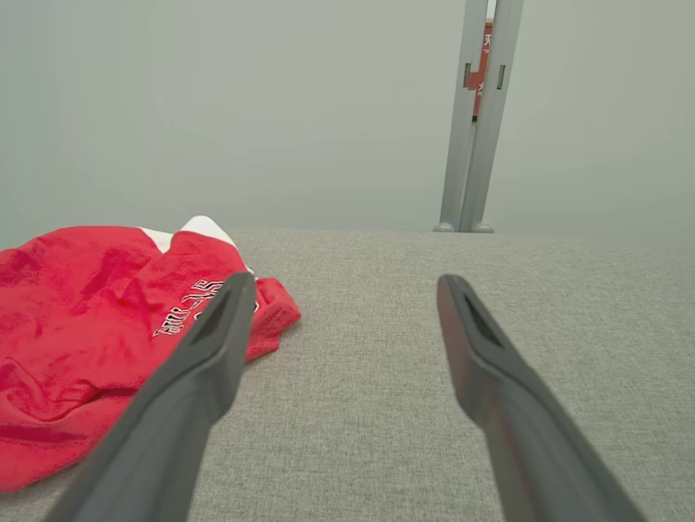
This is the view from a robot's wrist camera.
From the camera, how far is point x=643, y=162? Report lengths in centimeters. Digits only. 73.3
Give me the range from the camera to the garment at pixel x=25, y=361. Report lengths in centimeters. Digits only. 23.8
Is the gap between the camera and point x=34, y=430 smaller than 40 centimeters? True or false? True
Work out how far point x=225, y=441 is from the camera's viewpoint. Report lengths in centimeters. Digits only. 23.2
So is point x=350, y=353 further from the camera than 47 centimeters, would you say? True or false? False
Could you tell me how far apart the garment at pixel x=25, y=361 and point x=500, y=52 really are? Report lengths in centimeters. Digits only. 69.1
